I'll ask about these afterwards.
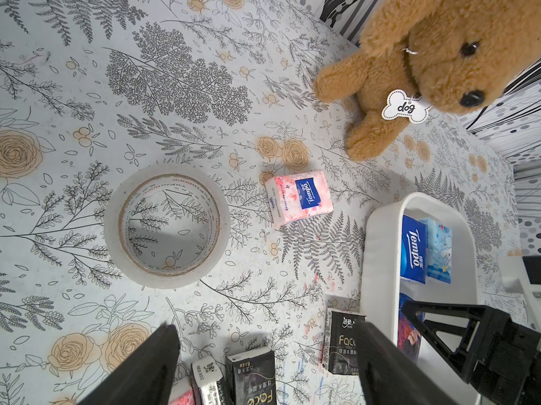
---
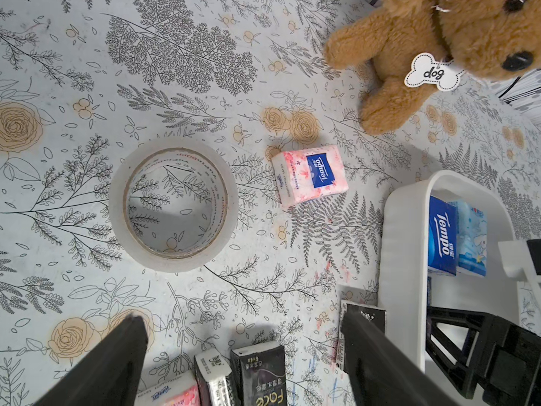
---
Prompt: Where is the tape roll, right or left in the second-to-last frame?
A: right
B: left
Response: B: left

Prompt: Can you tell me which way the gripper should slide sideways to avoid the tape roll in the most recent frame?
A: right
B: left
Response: A: right

